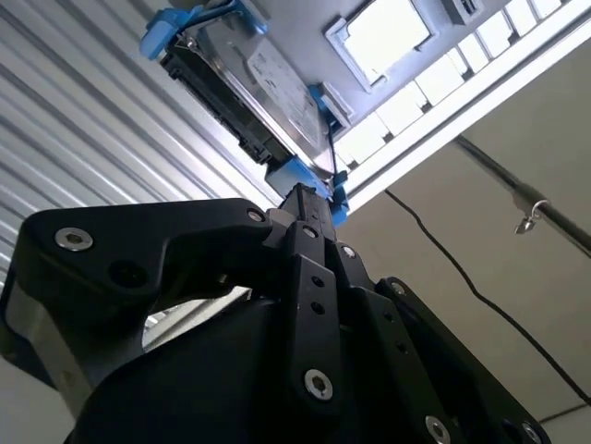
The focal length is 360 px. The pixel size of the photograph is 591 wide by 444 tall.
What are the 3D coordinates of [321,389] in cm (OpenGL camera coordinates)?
(0.4, -2.8, -6.2)

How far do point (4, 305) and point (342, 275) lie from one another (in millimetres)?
80

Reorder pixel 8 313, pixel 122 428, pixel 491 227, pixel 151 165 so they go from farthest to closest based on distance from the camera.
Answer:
pixel 491 227 → pixel 151 165 → pixel 8 313 → pixel 122 428

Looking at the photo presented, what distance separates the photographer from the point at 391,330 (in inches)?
3.33

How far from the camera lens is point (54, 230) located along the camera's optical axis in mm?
67

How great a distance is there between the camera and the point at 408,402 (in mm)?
66

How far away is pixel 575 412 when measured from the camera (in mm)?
1904

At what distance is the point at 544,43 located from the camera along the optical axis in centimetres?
28.6

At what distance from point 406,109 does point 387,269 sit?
3.999 ft

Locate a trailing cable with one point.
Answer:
(460, 268)

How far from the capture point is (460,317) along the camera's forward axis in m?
1.628

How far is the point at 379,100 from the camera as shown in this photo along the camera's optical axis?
11.86 inches

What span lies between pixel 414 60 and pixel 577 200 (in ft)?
4.453

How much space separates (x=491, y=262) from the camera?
56.95 inches

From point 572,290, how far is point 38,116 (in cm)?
187.3

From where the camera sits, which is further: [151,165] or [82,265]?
[151,165]

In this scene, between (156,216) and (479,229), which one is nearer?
(156,216)

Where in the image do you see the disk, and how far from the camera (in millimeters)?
(245,80), 165 millimeters

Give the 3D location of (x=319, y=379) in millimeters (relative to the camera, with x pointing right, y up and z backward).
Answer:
(4, -27, -63)
